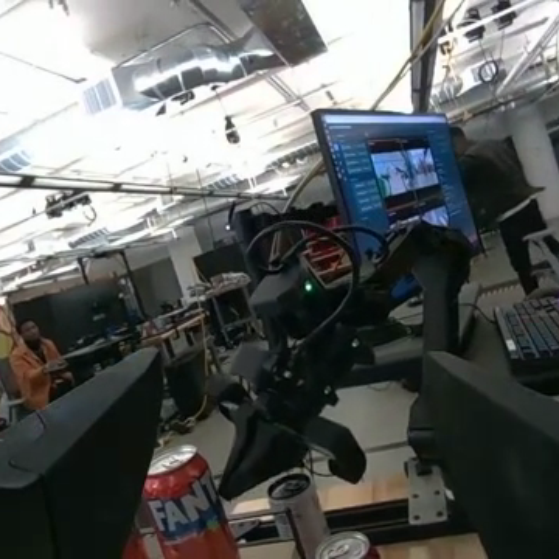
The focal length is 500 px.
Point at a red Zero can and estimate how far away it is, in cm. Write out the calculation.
Location: (179, 489)
Edge pixels: (154, 520), (219, 498)
Apparent size = √((219 − 154)² + (520 − 498)²) = 69 px
Actual size ≈ 6.1 cm
Depth = focal length × actual size / apparent size = 500 × 6.1 / 69 = 44.2 cm
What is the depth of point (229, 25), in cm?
374.0
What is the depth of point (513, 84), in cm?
474.5
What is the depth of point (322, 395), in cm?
48.4
